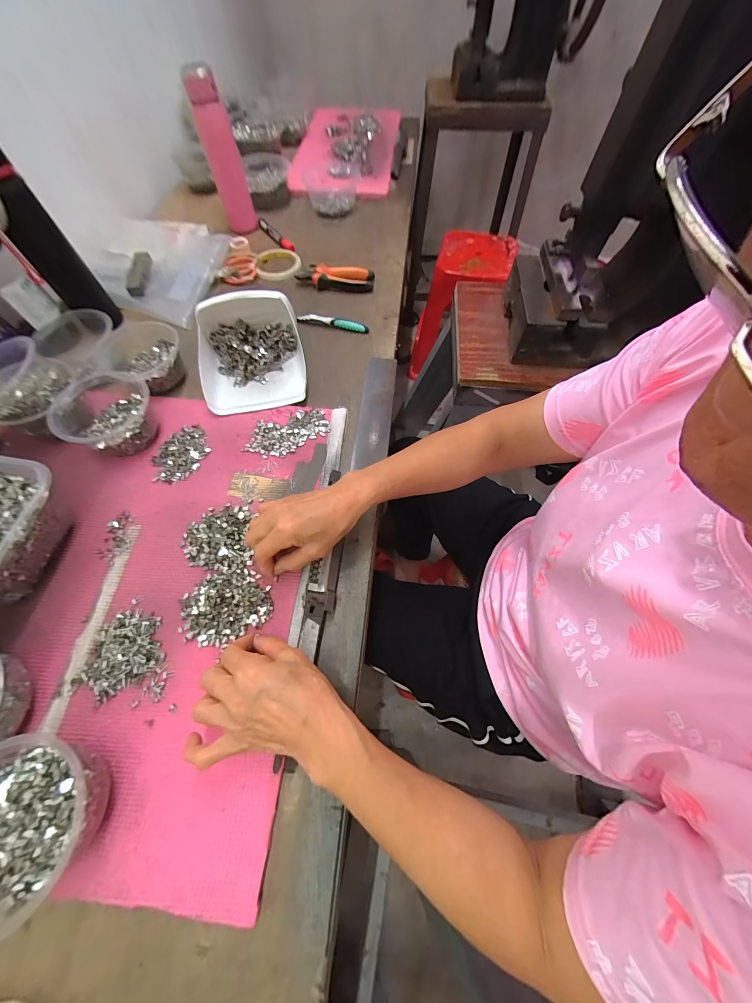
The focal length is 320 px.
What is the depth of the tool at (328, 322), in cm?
57.7
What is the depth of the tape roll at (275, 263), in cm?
66.9
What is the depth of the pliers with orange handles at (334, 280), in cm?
63.0
